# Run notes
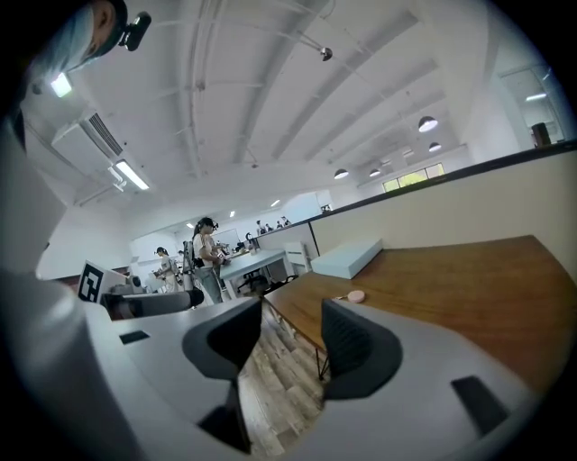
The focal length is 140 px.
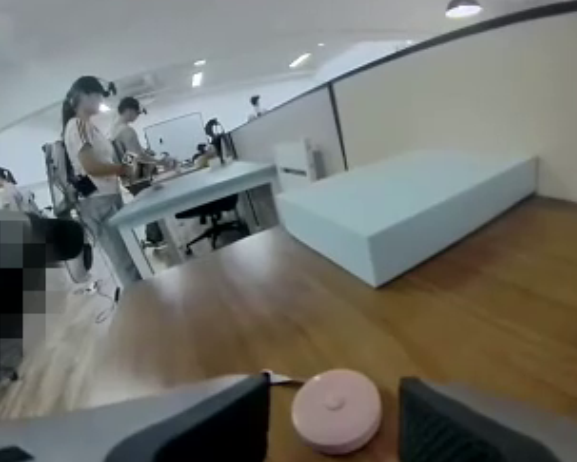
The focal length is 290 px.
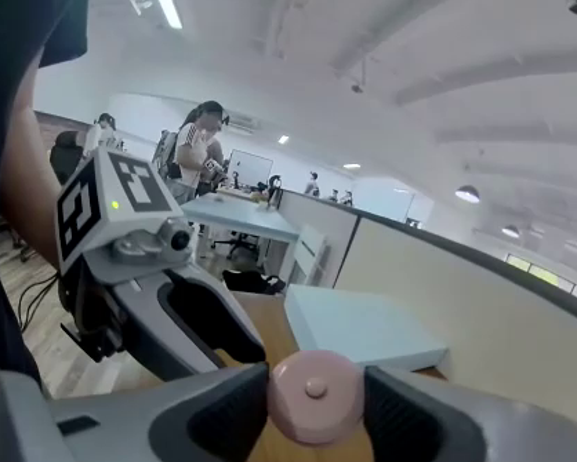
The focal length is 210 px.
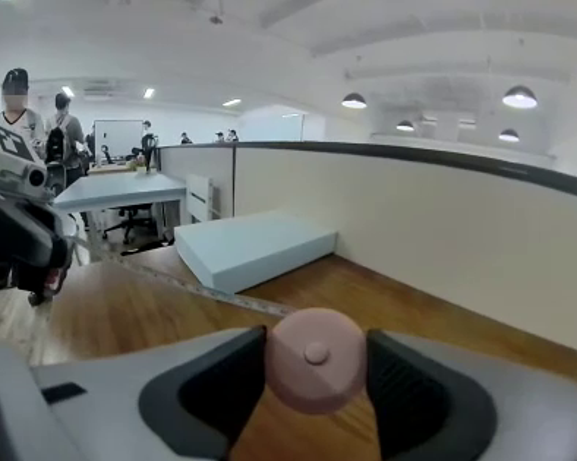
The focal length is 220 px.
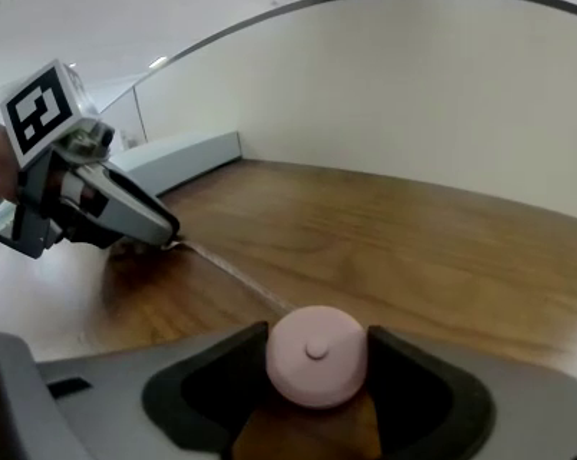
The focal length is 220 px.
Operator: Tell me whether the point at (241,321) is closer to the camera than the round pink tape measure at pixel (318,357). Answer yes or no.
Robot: no
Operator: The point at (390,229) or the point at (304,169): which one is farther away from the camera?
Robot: the point at (304,169)
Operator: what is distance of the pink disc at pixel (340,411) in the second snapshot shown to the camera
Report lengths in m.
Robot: roughly 0.14 m
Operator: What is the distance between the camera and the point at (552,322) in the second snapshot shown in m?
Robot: roughly 0.15 m
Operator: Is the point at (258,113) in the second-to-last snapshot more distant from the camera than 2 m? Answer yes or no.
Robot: yes
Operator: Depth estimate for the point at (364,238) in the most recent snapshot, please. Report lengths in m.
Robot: roughly 0.19 m
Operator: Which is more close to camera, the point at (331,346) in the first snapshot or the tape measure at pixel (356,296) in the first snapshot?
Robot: the point at (331,346) in the first snapshot
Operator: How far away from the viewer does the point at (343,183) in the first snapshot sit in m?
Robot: roughly 5.54 m
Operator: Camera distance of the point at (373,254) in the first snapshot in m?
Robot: roughly 0.60 m
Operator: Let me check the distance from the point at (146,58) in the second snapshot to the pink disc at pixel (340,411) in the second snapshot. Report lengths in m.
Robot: roughly 4.24 m
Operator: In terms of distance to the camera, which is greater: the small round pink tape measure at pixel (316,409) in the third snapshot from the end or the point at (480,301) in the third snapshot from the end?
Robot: the point at (480,301) in the third snapshot from the end
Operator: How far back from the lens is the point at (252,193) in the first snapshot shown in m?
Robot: roughly 4.15 m
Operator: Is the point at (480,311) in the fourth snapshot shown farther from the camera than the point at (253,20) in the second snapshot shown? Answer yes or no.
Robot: no
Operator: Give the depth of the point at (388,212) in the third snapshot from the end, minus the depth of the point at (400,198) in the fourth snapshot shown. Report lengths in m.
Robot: 4.56 m
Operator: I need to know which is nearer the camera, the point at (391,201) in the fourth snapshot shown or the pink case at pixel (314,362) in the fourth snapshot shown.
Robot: the pink case at pixel (314,362) in the fourth snapshot shown
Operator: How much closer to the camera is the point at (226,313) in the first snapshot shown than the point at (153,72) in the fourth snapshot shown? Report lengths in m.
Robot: 2.87 m
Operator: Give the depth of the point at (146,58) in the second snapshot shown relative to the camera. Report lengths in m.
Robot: roughly 3.20 m
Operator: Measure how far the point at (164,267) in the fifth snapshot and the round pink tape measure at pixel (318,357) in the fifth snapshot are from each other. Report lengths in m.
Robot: roughly 0.16 m
